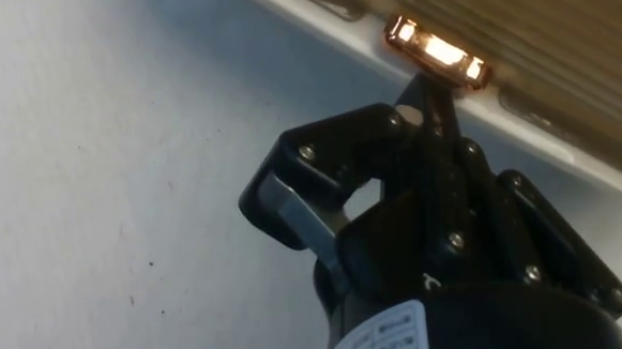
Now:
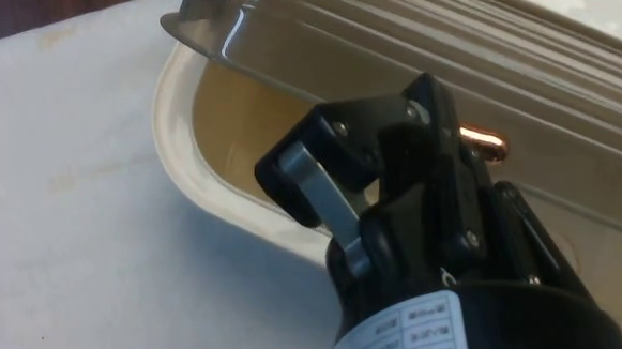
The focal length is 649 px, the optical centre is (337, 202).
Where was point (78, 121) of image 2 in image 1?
out of view
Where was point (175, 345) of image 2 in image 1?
[119, 140]
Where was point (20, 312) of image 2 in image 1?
out of view
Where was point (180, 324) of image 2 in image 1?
[126, 114]
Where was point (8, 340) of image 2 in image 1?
out of view
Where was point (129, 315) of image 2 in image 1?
[55, 96]
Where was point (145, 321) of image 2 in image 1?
[78, 106]
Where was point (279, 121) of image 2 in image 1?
out of view
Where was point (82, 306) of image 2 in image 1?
out of view
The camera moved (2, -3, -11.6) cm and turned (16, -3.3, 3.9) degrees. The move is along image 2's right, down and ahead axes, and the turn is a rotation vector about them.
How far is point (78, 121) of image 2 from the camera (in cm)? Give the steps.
In image 1: out of view, so can't triangulate
Depth by eye ≈ 52.8 cm
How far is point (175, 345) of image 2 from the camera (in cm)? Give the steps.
In image 1: (119, 140)
Lens distortion: small
With the camera's turn undone = (119, 140) rotated by (-16, 3.3, -3.9) degrees = (160, 336)
Parallax in x = 160 - 175 = -15 px
Pixels from centre = 160 - 337 = -177 px
Depth = (focal length · move right - pixels from centre · move ahead) / parallax = (649 · 2 - (-177) · (-11.6)) / (-15) = (1298 - 2053.2) / (-15) = -755.2 / (-15) = 50.3 cm
